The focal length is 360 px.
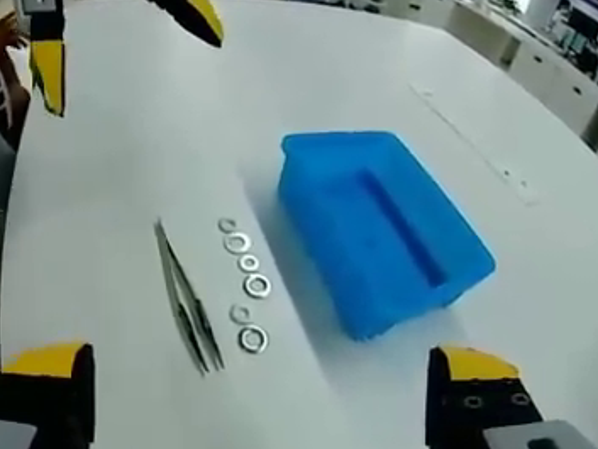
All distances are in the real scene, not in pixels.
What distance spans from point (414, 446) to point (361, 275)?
125 mm

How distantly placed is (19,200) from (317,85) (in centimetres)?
40.6

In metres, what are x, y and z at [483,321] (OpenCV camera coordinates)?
(0.164, 0.088, 0.280)

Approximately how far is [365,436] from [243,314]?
0.380 ft

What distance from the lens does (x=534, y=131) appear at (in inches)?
25.45

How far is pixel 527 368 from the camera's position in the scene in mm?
255

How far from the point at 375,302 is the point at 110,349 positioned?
163mm

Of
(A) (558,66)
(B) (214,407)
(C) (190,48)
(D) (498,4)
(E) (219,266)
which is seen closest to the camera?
(B) (214,407)

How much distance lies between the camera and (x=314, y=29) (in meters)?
0.676

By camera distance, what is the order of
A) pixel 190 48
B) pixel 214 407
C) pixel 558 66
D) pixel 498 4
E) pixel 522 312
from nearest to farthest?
pixel 214 407 < pixel 522 312 < pixel 190 48 < pixel 558 66 < pixel 498 4

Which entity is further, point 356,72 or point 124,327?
point 356,72

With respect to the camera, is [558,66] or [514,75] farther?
[514,75]

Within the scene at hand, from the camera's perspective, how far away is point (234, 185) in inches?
12.27

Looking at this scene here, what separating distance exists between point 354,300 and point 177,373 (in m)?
0.121

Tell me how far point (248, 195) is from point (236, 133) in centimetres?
9.3

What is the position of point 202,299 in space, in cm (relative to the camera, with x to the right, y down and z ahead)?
(-6.4, 5.1, 23.3)

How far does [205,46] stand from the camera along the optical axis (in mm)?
500

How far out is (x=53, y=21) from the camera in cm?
15.4

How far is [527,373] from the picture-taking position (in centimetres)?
25.1

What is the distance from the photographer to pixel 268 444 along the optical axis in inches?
7.12

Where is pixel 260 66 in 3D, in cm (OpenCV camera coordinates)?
(-5.4, -22.9, 48.5)

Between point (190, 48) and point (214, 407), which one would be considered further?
point (190, 48)

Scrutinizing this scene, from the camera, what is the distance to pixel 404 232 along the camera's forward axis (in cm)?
32.3
